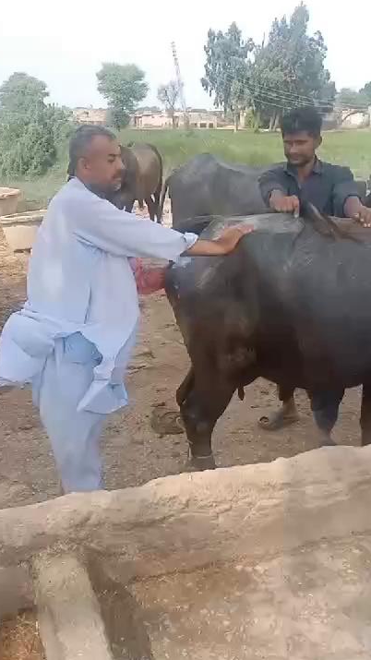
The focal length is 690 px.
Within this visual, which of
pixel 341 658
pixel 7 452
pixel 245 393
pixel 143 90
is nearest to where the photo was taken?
pixel 341 658

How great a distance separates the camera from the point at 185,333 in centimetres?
305

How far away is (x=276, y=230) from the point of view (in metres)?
2.88

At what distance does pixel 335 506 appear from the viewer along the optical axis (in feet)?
7.82

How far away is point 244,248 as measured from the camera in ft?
9.31

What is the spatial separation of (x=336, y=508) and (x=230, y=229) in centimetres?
105

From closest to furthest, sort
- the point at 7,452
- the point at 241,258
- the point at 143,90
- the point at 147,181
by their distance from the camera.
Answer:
the point at 241,258, the point at 7,452, the point at 147,181, the point at 143,90

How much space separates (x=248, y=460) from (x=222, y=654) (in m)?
1.50

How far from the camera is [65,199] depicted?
222 cm

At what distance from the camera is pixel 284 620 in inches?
86.6

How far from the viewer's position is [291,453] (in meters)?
3.58

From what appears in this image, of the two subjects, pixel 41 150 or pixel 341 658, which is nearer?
pixel 341 658

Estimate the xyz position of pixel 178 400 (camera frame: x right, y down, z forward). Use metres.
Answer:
(-0.03, 0.34, 3.32)

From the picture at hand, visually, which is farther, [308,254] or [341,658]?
[308,254]

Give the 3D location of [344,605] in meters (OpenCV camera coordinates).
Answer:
(0.52, 0.90, 2.25)

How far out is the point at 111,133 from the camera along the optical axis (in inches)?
90.4

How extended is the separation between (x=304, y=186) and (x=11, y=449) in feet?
6.62

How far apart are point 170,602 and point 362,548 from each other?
71cm

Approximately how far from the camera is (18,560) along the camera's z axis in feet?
6.84

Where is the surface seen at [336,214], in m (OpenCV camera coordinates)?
(0.70, -0.54, 3.18)

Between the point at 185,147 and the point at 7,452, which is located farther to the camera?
the point at 185,147

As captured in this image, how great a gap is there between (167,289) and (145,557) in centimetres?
122

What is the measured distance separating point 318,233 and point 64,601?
5.78ft
